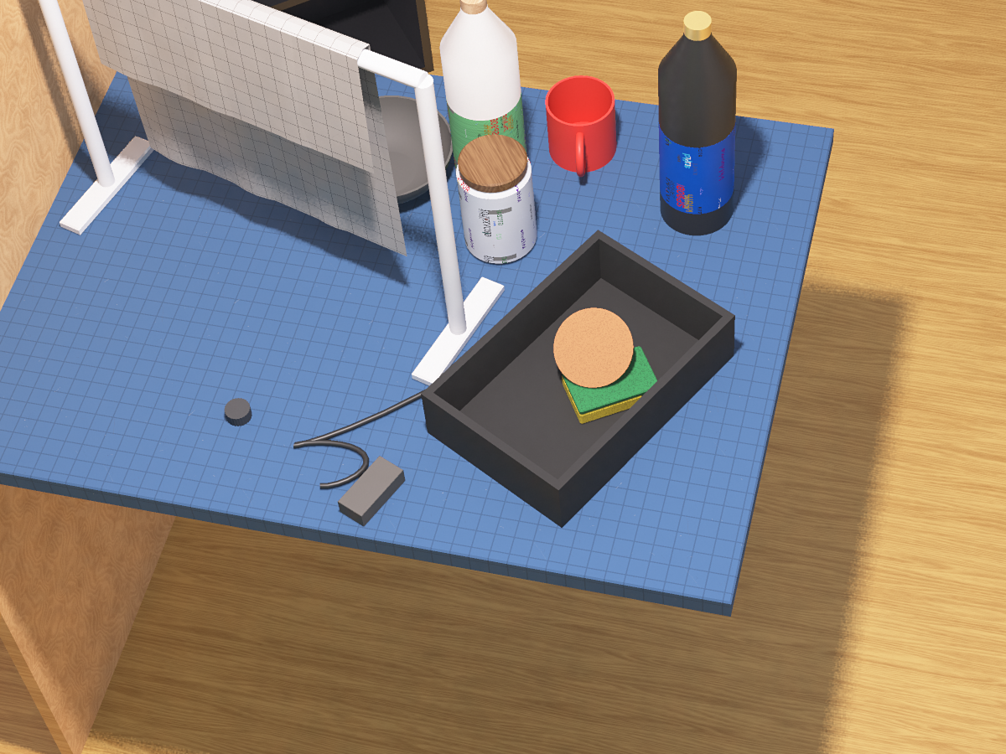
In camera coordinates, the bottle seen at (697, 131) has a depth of 2.40 m.
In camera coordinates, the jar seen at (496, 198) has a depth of 2.44 m.
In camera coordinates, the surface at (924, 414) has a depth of 3.28 m.
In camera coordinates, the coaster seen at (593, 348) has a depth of 2.39 m.
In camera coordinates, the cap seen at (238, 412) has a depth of 2.42 m.
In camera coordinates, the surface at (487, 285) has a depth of 2.51 m.
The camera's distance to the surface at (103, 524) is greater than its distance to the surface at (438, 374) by 0.55 m.
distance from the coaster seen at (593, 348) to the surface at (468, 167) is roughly 0.26 m
